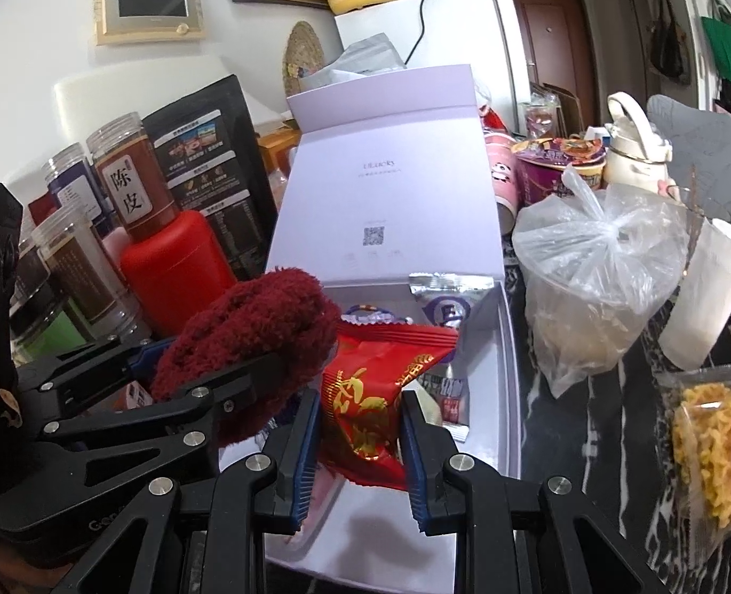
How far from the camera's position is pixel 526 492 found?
6.6 centimetres

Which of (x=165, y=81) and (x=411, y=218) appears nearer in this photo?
(x=411, y=218)

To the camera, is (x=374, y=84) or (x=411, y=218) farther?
(x=374, y=84)

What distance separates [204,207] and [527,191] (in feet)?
1.281

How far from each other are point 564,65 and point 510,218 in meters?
3.636

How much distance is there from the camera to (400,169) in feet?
1.026

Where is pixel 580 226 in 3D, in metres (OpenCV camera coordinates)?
(0.159, -0.054, 0.202)

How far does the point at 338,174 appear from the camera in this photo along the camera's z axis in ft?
1.108

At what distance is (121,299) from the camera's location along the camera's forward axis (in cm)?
24.0

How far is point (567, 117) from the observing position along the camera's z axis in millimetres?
747

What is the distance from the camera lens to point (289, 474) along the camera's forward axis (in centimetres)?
7.1

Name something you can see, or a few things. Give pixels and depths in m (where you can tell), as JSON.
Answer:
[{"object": "dark marbled tabletop", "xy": [607, 428], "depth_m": 0.177}, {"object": "knotted clear plastic bag", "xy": [596, 268]}, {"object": "red foil packet", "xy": [372, 391], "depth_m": 0.098}, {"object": "wrapped waffle snack", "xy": [724, 444]}, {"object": "silver-and-blue pouch", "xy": [447, 300], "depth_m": 0.233}]

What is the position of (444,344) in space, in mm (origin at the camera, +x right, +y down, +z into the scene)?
(27, 16, 110)

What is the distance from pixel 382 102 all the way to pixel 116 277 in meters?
0.341

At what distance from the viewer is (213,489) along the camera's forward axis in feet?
0.215

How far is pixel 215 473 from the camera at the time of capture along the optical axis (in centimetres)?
8.3

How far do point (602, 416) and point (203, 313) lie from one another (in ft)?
0.896

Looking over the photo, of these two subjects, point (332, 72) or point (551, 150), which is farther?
point (332, 72)
